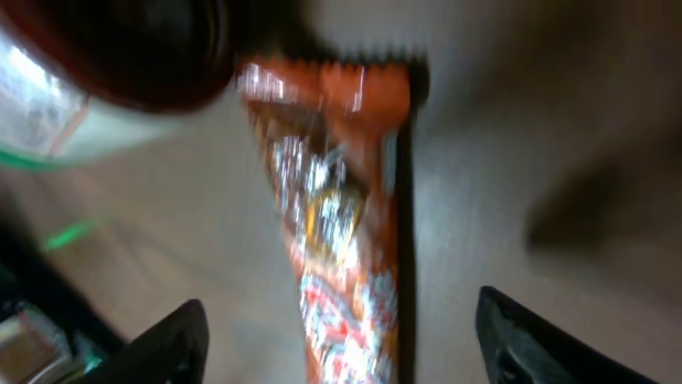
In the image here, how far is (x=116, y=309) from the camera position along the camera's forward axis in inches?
11.98

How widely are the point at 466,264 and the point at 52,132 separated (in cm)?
12.0

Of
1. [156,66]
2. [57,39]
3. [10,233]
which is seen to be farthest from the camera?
[10,233]

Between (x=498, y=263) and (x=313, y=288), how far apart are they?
0.197 ft

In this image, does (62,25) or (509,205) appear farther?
(509,205)

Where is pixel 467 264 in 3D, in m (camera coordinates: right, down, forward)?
(0.041, 0.024, 0.117)

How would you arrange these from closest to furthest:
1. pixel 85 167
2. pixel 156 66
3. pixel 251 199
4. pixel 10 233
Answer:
pixel 156 66 → pixel 251 199 → pixel 85 167 → pixel 10 233

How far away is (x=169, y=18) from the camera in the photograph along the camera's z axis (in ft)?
0.318

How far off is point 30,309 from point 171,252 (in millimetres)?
279

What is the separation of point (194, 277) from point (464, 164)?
17.2 centimetres

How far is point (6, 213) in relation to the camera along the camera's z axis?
331 mm

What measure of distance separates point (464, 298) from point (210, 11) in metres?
0.123

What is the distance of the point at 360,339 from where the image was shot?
12.3cm

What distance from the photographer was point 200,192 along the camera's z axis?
0.167 meters

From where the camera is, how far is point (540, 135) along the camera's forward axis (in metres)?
0.090

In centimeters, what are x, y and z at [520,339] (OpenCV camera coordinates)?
(3.7, 3.0, 7.3)

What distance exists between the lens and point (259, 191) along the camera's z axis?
0.484 feet

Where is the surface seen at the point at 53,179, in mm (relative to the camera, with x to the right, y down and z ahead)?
(-201, -9, 243)

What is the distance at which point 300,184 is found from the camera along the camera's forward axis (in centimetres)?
10.7

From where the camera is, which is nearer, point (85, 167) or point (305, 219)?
point (305, 219)

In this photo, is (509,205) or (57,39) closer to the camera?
(57,39)

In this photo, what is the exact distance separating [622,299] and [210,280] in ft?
0.606

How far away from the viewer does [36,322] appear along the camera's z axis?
363 millimetres
